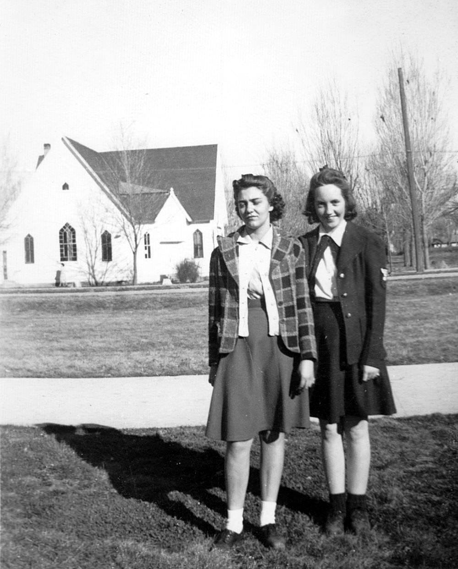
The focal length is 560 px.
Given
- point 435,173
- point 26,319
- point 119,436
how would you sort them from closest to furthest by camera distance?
1. point 119,436
2. point 26,319
3. point 435,173

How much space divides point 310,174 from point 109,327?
959 centimetres

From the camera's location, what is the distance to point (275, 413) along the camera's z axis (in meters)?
2.82

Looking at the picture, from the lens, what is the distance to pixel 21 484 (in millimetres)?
3639

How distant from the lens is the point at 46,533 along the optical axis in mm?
2980

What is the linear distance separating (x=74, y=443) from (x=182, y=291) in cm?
1056

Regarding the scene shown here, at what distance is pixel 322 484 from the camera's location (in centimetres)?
363

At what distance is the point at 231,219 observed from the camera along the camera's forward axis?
28516mm

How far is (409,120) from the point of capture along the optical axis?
13.7 meters

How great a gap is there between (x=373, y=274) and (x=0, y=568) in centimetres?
227

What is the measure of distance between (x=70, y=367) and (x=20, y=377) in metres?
0.78

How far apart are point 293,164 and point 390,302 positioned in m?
7.72

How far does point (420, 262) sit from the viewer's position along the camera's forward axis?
1476cm

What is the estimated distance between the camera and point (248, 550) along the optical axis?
9.11ft

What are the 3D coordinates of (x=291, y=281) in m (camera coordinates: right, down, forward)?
(0.32, -0.02, 2.85)

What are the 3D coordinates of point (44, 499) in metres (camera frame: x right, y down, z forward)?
(-1.12, 1.30, 3.42)

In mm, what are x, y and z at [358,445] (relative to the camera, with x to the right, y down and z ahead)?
(676, 839, 2938)

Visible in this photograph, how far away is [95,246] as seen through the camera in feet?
78.0

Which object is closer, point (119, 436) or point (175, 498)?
point (175, 498)

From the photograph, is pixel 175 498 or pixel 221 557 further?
pixel 175 498

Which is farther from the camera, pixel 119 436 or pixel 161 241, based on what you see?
pixel 161 241

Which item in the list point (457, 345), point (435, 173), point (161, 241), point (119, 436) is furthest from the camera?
point (161, 241)

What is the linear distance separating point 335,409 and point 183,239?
24215 millimetres
